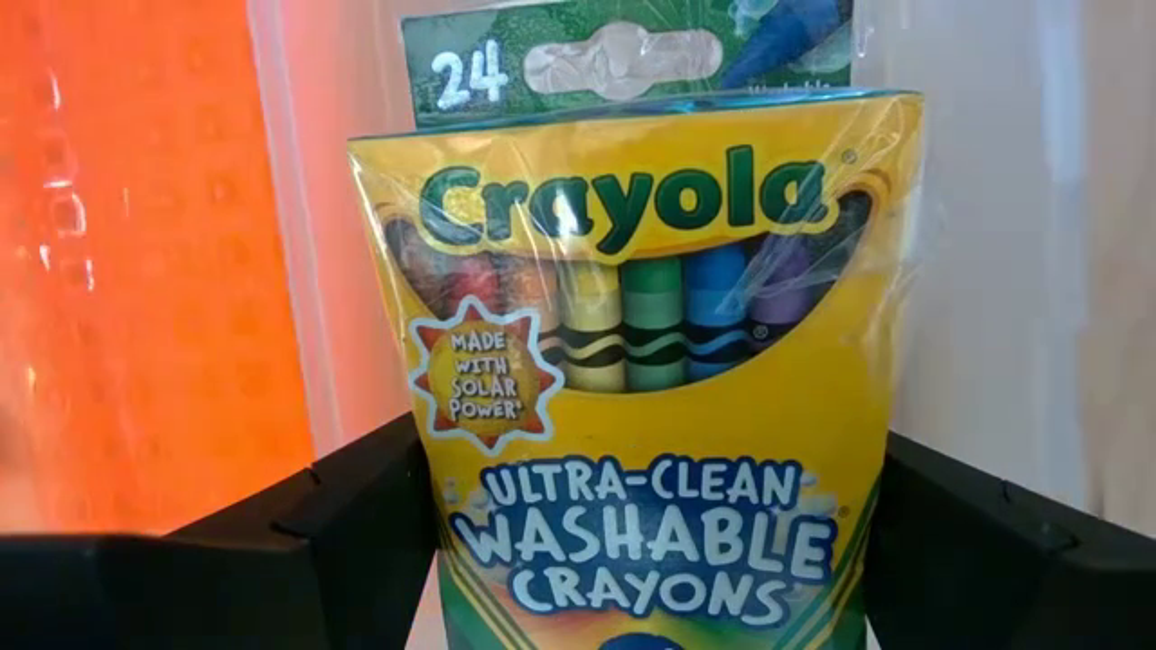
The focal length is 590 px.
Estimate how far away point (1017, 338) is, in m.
0.117
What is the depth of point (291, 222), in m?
0.143
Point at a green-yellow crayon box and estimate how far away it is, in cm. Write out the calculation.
Pixel: (651, 416)
Endpoints: (409, 371), (893, 371)
Size in pixels = 893 - 409 = 484 px
Real size ≈ 6.4 cm
Depth = focal length × real size / size in pixels = 590 × 6.4 / 484 = 7.8 cm
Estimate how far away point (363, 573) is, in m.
0.069
